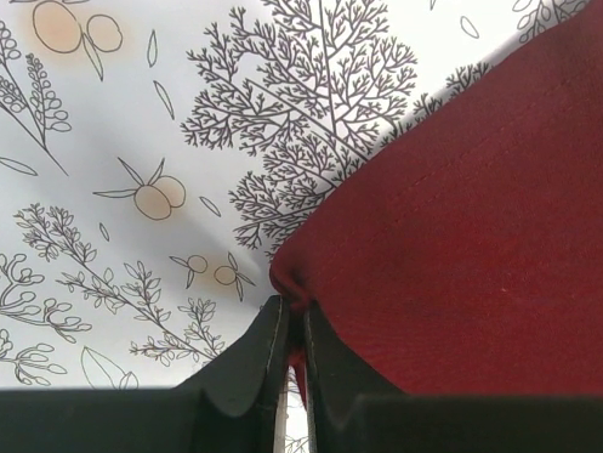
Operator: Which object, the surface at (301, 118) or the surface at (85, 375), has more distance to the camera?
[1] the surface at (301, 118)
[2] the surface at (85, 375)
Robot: 2
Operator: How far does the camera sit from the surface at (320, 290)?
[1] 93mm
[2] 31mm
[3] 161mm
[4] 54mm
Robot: 3
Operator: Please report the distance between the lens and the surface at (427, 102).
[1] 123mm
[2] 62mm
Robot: 1
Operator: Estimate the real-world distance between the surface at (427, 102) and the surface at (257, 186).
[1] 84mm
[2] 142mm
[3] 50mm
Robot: 3
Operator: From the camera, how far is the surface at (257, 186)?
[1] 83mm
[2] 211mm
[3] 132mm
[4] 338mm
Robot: 3
